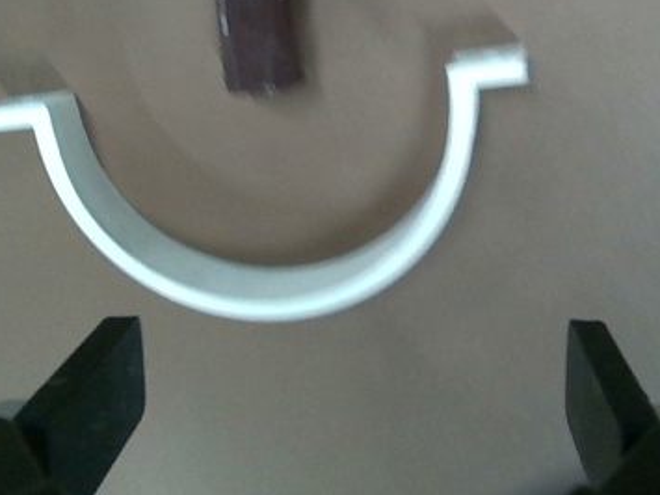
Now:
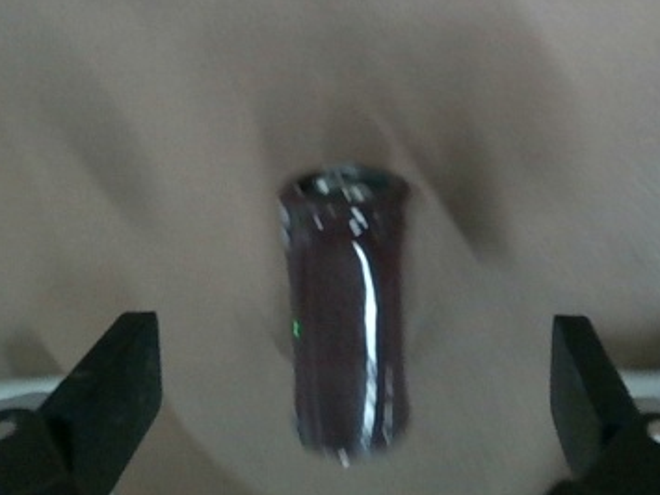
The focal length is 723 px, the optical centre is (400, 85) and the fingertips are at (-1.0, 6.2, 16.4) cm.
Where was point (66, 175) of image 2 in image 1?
out of view
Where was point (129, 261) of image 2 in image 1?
[112, 4]
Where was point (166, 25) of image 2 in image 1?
out of view
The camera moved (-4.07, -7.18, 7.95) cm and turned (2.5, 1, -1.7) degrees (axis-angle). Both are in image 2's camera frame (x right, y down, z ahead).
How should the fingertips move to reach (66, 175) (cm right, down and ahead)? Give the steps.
Match in image 1: out of view, so can't triangulate
Depth by eye: about 19.0 cm
Right of the camera = (x - centre x) * depth / focal length = (66 - 400) * 19.0 / 723 = -8.8 cm
Down from the camera = (y - centre y) * depth / focal length = (175 - 85) * 19.0 / 723 = 2.4 cm
Offset = (right, down, depth) - fingertips = (-8.8, 2.4, 19.0) - (-1.0, 6.2, 16.4) = (-7.8, -3.8, 2.6) cm
Would the fingertips close on that exact spot? no
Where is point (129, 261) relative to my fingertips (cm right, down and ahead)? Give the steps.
Match in image 1: (112, 4)
Lens distortion: small
With the camera's turn undone = (112, 4) rotated by (-2.5, -1, 1.7) degrees = (101, 27)
Shift in y = 27 - 261 = -234 px
Pixels from centre = 27 - 85 = -58 px
Depth = (focal length * move down - pixels from centre * move ahead) / shift = (723 * (-7.18) - (-58) * 7.95) / (-234) = (-5191.14 - (-461.1)) / (-234) = -4730.04 / (-234) = 20.2 cm
Right of the camera = (x - centre x) * depth / focal length = (129 - 400) * 20.2 / 723 = -7.6 cm
Down from the camera = (y - centre y) * depth / focal length = (261 - 85) * 20.2 / 723 = 4.9 cm
Offset = (right, down, depth) - fingertips = (-7.6, 4.9, 20.2) - (-1.0, 6.2, 16.4) = (-6.6, -1.3, 3.8) cm
Would the fingertips close on that exact spot? no
